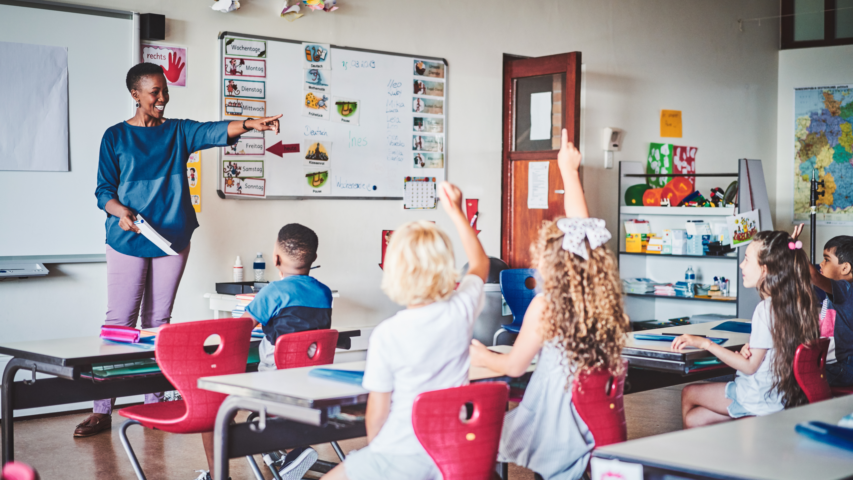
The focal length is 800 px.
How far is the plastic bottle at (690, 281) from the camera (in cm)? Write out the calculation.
Edges: (690, 265), (689, 296)
Real span ~ 24.9 cm
Apparent span = sqrt((690 - 689)**2 + (296 - 265)**2) = 31 px
Depth = focal length * real span / apparent span = 800 * 24.9 / 31 = 642.6 cm
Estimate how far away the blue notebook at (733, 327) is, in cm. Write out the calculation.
Edges: (711, 328), (751, 332)
Real span ~ 16.8 cm
Apparent span = sqrt((751 - 711)**2 + (332 - 328)**2) = 40 px
Depth = focal length * real span / apparent span = 800 * 16.8 / 40 = 336.0 cm
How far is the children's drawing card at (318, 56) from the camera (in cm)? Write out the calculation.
Edges: (303, 56), (330, 56)
Real span ~ 17.1 cm
Apparent span = 330 - 303 = 27 px
Depth = focal length * real span / apparent span = 800 * 17.1 / 27 = 506.7 cm
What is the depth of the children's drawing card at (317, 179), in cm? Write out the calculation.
Edges: (304, 181), (331, 181)
Real span ~ 17.3 cm
Apparent span = 331 - 304 = 27 px
Depth = focal length * real span / apparent span = 800 * 17.3 / 27 = 512.6 cm
